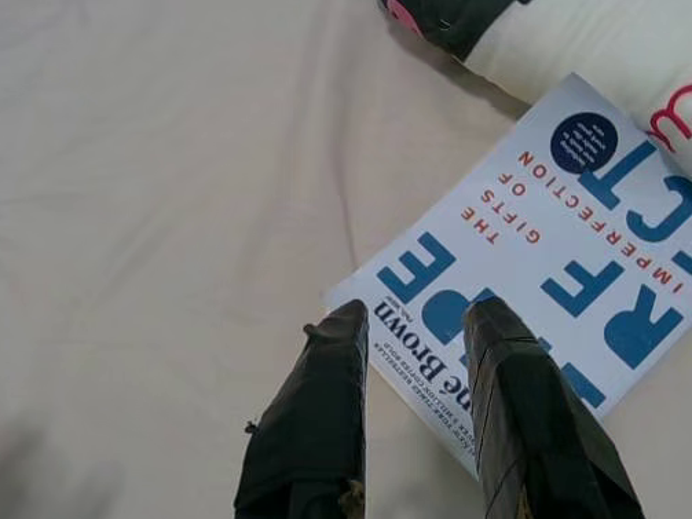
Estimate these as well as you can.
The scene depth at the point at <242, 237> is 15.2 inches.
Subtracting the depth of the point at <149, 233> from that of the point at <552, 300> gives -4.3 inches.
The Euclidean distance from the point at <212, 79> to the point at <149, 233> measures 6.0 inches.
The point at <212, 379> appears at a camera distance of 13.4 inches.
